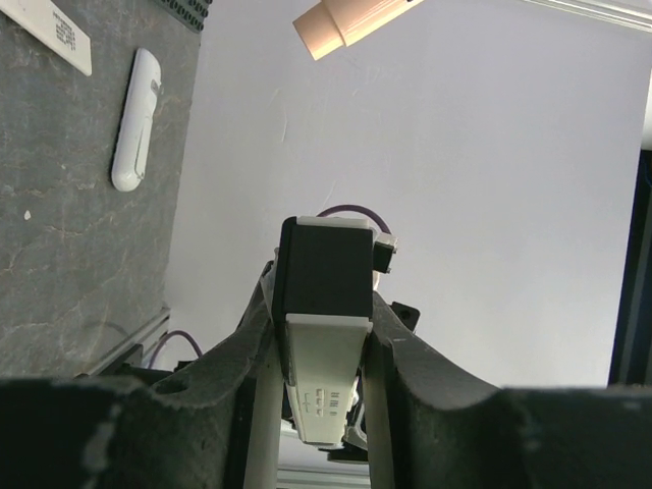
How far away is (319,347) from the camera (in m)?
0.11

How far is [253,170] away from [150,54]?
1.274ft

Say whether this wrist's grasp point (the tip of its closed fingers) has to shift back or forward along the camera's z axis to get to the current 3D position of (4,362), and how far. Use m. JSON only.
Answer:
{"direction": "forward", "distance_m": 0.136}

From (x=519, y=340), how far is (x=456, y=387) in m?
0.94

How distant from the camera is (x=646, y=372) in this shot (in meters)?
2.44

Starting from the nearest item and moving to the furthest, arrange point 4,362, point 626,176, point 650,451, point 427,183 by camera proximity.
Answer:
point 650,451, point 4,362, point 427,183, point 626,176

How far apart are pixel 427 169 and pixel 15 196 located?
0.73 meters

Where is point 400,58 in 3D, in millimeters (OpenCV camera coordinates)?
(147, -365, 857)

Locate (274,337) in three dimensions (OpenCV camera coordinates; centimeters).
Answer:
(-1.3, 2.3, 10.7)

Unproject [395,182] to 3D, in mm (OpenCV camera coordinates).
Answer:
(137, -122, 865)

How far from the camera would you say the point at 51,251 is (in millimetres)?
328

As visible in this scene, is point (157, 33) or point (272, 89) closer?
point (157, 33)

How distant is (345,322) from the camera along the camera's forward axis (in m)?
0.10

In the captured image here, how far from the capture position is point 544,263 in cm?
91.0

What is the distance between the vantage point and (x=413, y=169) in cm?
86.8

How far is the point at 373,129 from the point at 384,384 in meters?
0.82

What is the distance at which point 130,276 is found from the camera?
1.777 feet

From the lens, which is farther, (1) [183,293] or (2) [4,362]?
(1) [183,293]

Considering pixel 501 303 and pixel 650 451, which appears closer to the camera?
pixel 650 451

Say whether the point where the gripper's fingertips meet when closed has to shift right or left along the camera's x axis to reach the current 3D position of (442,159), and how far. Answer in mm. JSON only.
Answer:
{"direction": "right", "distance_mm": 234}

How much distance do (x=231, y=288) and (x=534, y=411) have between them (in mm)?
823

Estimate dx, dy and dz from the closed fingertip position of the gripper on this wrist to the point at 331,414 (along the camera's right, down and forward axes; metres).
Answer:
(0.003, 0.041, 0.008)

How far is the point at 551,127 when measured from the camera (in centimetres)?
90.2

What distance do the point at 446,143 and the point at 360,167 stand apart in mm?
184

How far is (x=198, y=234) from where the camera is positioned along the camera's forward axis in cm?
81.7

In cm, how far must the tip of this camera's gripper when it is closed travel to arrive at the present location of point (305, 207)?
70.1

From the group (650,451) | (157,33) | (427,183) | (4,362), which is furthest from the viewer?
(427,183)
